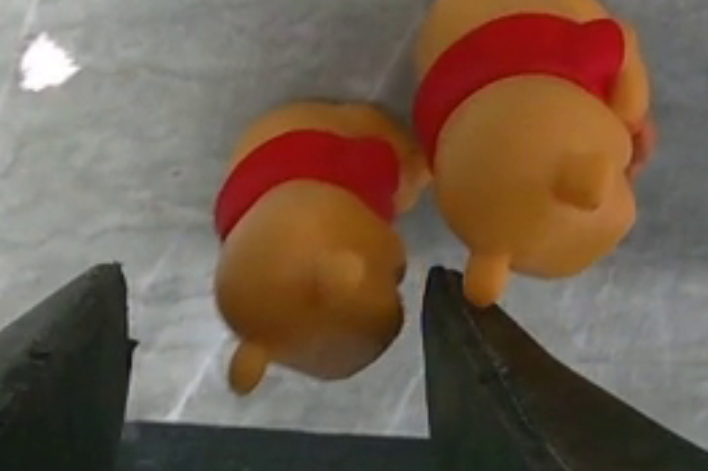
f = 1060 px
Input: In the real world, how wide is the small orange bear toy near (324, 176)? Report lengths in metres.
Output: 0.024 m
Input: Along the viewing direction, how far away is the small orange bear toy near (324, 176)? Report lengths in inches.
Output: Around 5.8 in.
